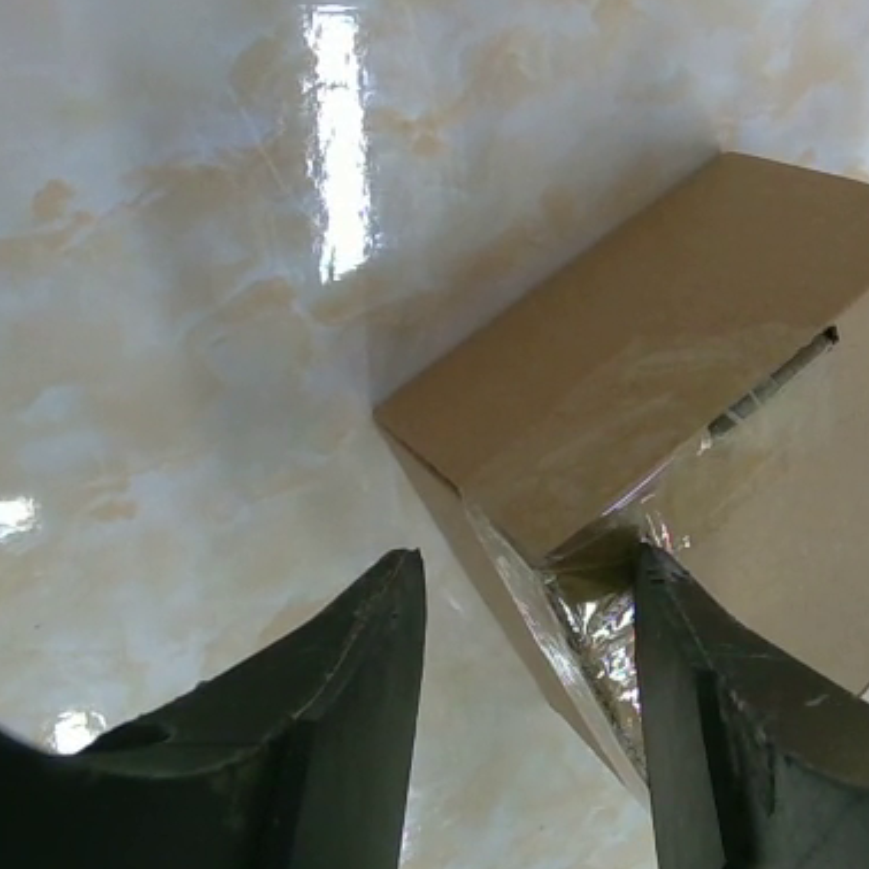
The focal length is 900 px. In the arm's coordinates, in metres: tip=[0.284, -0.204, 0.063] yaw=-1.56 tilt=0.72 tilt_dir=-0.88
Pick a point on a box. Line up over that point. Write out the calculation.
Box: pixel (734, 387)
Going straight down, the gripper lands at: (525, 572)
Error right in the picture ≈ 0.035 m
Error up in the picture ≈ 0.029 m
Picture right, in the arm's axes = (cos(yaw), sin(yaw)) = (cos(-1.56), sin(-1.56)) = (0.011, -1.000)
Picture up, in the arm's axes = (-sin(yaw), cos(yaw)) = (1.000, 0.011)
Move = error right × picture right + error up × picture up = 0.035 × (0.011, -1.000) + 0.029 × (1.000, 0.011) = (0.029, -0.035) m
Goal = tip + move = (0.284, -0.204) + (0.029, -0.035) = (0.313, -0.239) m
Distance to move = √(0.029² + (-0.035)²) = 0.045 m
Already lined up (within 0.02 m)? 0.045 ≥ 0.02, so no
